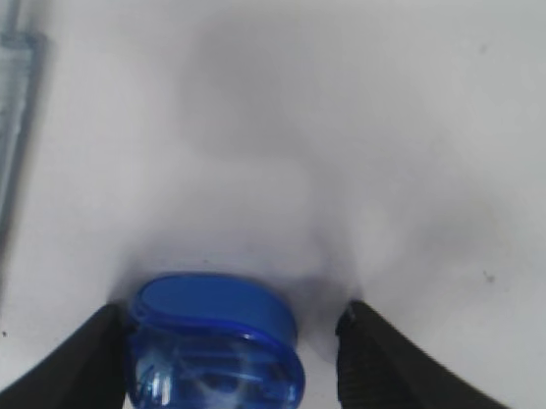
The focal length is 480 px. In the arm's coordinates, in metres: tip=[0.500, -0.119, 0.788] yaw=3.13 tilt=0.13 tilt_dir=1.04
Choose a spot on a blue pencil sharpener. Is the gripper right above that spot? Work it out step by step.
Blue pencil sharpener: pixel (213, 358)
Going straight down, the gripper lands at: (229, 317)
Gap right in the picture ≈ -0.003 m
Gap up in the picture ≈ 0.008 m, ignoring height (the point only appears below the landing spot because of the viewpoint)
Picture right, in the arm's axes = (cos(yaw), sin(yaw)) = (cos(3.13), sin(3.13)) = (-1.000, 0.012)
Picture up, in the arm's axes = (-sin(yaw), cos(yaw)) = (-0.012, -1.000)
Move = gap right × picture right + gap up × picture up = -0.003 × (-1.000, 0.012) + 0.008 × (-0.012, -1.000) = (0.003, -0.008) m
Goal = tip + move = (0.500, -0.119) + (0.003, -0.008) = (0.503, -0.127) m
Length of the move = √(0.003² + (-0.008)²) = 0.009 m
Lined up (within 0.02 m)? 0.009 < 0.02, so yes
